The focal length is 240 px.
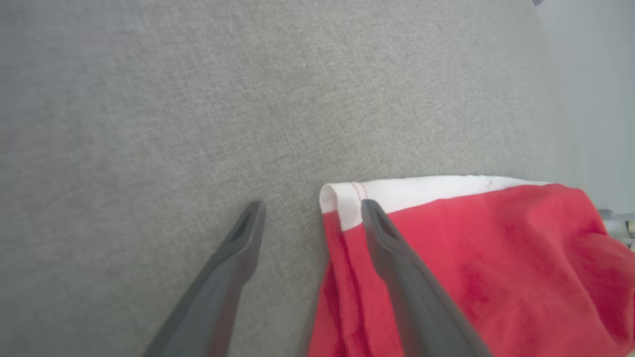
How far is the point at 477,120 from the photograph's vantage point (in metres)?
0.22

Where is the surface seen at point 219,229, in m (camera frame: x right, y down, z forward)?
(-0.037, 0.014, 0.091)

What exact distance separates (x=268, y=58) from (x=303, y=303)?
113 millimetres

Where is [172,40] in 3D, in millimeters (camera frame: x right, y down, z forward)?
(-58, -61, 94)

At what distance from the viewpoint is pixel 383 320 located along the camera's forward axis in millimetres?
108

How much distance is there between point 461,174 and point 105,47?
218mm

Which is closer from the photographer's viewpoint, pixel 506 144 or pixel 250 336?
pixel 250 336

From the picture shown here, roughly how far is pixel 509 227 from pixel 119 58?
8.74 inches

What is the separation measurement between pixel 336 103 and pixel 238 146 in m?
0.06

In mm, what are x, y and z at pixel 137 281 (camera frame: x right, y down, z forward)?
(-58, 29, 76)

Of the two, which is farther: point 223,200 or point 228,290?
point 223,200

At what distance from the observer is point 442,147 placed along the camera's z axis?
0.589 feet

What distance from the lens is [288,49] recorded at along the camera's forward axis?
122mm

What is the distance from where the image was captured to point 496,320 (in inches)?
4.69

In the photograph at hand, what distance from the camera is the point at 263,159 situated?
0.10 metres

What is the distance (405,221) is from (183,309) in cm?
10.8

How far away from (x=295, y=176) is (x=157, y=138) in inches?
2.18

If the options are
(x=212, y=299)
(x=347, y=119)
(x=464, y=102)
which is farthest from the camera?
(x=464, y=102)

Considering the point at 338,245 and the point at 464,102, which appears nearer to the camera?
the point at 338,245

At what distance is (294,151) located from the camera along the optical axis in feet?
0.37

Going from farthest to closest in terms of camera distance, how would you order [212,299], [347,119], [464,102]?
[464,102] > [347,119] > [212,299]

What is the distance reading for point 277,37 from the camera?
120mm

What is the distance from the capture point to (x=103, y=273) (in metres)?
0.07
